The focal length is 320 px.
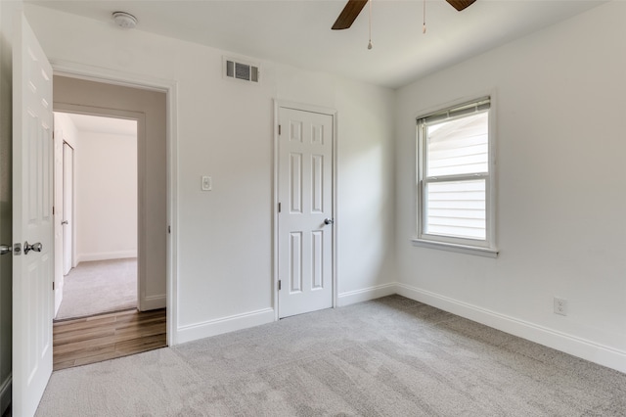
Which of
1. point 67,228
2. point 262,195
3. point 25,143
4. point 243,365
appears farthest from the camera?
point 67,228

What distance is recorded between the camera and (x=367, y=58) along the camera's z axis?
2963 mm

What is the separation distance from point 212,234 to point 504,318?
2.65 meters

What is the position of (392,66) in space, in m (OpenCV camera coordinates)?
(0.79, -1.41, 3.15)

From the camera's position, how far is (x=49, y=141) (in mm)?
2094

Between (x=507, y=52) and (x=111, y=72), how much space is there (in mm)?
3196

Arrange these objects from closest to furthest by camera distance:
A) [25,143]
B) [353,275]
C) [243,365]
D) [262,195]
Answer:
[25,143] → [243,365] → [262,195] → [353,275]

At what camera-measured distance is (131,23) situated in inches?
89.7

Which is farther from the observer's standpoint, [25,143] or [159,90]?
[159,90]

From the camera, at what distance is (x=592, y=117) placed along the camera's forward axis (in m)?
2.26

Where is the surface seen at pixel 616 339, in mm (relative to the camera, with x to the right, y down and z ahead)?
(2066, 888, 2160)

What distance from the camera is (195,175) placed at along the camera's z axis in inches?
104

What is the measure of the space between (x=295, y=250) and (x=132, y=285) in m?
2.75

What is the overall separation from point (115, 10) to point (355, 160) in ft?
7.96

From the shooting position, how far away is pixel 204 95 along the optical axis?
269cm

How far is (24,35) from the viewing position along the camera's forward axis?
5.11ft

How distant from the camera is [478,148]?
2.99 meters

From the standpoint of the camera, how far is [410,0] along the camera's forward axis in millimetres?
2092

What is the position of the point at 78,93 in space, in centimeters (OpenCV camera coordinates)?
(-232, -114, 315)

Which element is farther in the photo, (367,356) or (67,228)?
(67,228)

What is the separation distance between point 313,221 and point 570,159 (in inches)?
86.0

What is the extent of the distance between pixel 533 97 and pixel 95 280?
575 cm
